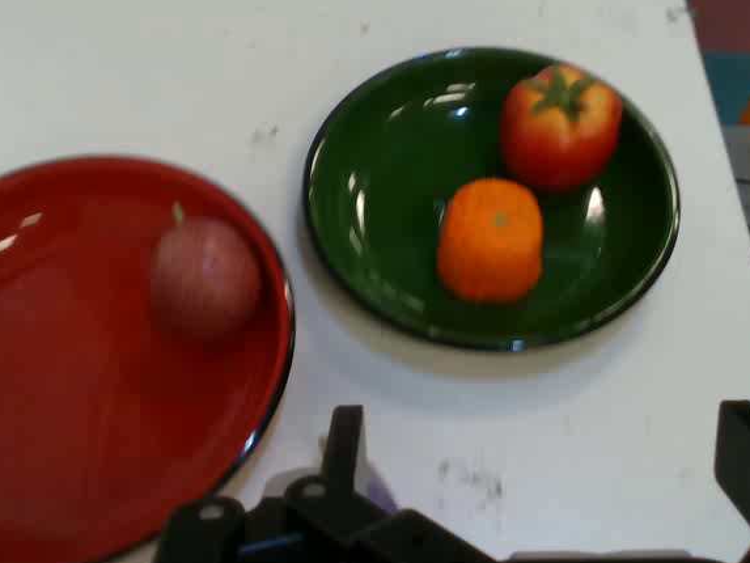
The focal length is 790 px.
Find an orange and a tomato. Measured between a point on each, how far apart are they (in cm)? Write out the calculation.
Orange: pixel (491, 231), depth ≈ 43.8 cm
Tomato: pixel (562, 115), depth ≈ 46.3 cm
Offset in the image plane ≈ 8.2 cm
Depth offset = 46.3 - 43.8 = 2.5 cm
Total distance = √(offset in the image plane² + depth offset²) = √(8.2² + 2.5²) = 8.6 cm
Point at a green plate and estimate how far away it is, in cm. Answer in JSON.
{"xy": [412, 132], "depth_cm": 53.6}
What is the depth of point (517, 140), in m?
0.476
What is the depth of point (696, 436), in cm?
42.6
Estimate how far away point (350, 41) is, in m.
0.589
